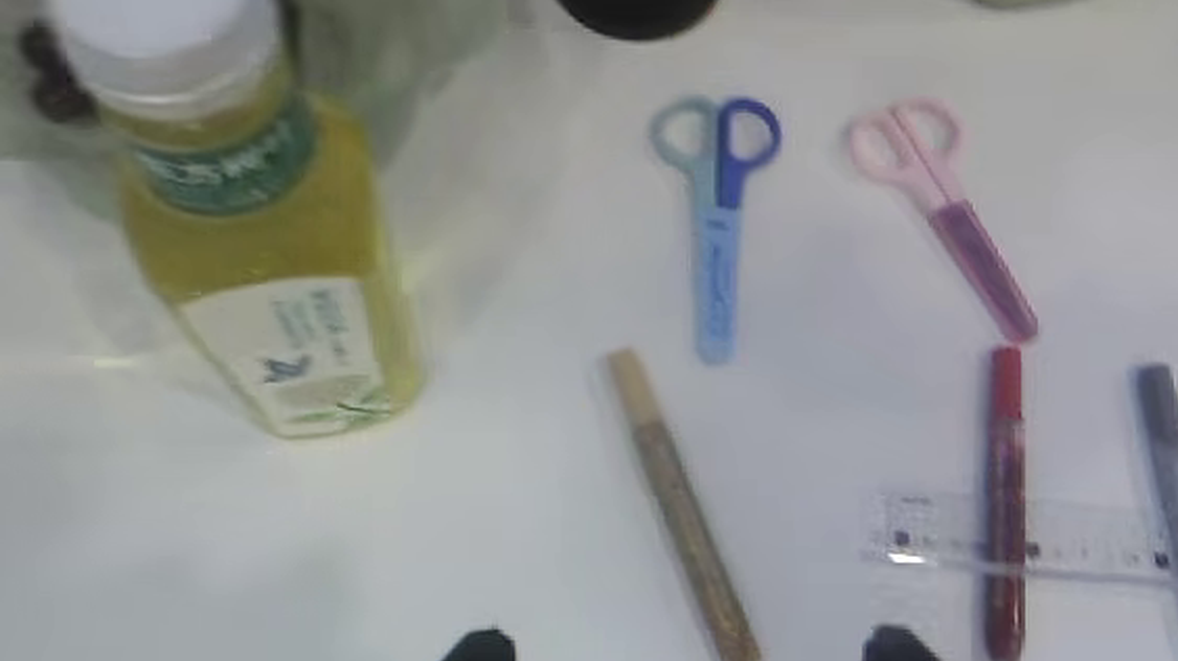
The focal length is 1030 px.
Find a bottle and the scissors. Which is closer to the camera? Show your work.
Bottle: at (247, 185), depth: about 23.6 cm
Scissors: at (714, 170), depth: about 42.7 cm
Depths: 23.6 < 42.7
Closer: bottle
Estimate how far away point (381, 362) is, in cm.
32.9
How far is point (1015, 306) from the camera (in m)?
0.420
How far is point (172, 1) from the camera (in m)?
0.197
